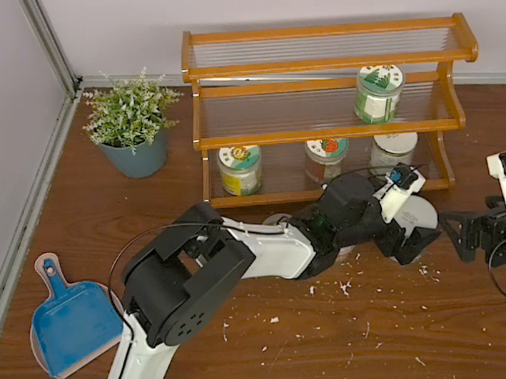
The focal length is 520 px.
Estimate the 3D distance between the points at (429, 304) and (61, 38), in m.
0.970
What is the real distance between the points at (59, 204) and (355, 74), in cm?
65.1
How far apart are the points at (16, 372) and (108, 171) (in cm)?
39.5
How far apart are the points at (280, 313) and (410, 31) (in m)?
0.544
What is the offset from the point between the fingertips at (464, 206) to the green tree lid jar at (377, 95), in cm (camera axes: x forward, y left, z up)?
15.8, 9.9, 16.9
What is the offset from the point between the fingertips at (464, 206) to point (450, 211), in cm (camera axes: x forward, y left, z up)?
-5.2, 3.7, 0.1
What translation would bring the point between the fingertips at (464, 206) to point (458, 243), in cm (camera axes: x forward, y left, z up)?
-6.7, 3.2, -3.9
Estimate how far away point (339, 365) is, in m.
0.827
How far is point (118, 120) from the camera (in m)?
0.940
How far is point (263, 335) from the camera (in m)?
0.858
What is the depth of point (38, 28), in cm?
112.3
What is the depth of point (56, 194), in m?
1.057
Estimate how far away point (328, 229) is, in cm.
75.4
